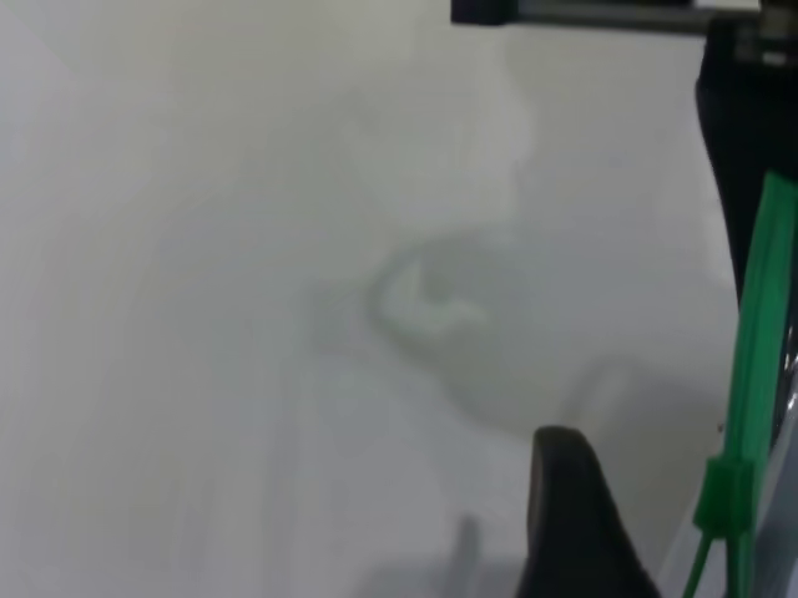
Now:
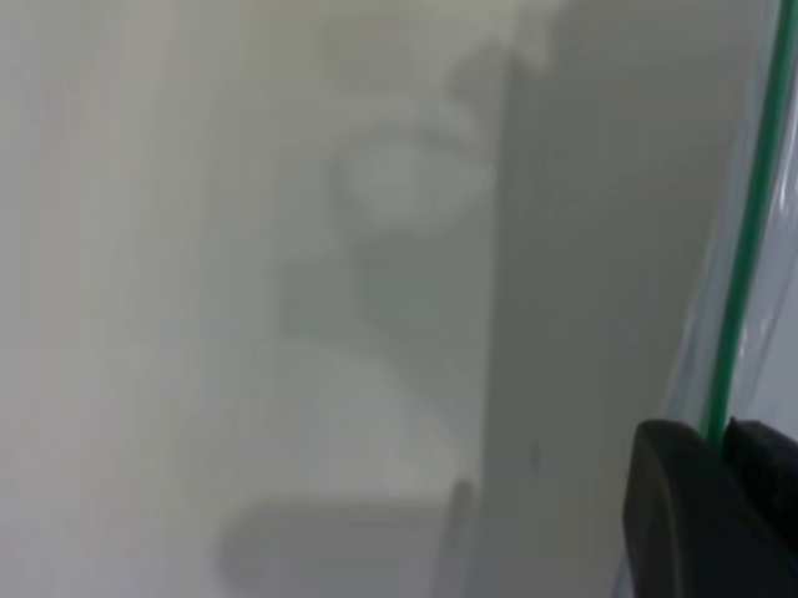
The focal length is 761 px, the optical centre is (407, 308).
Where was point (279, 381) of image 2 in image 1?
out of view
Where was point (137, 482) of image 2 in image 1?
out of view
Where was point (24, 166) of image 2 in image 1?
out of view
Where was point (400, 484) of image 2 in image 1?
out of view
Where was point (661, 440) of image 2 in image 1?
on the gripper
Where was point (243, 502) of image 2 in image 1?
out of view
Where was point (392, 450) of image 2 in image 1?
out of view
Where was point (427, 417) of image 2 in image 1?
out of view
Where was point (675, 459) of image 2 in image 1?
on the gripper
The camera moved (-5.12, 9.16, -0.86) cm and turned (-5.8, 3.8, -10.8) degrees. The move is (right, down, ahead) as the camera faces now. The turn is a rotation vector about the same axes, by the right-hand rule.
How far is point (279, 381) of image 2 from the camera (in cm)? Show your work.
Same point in image 1: out of view, so can't triangulate
Depth by eye ≈ 25.2 cm
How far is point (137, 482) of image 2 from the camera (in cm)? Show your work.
Same point in image 1: out of view, so can't triangulate
Depth by eye ≈ 24.5 cm
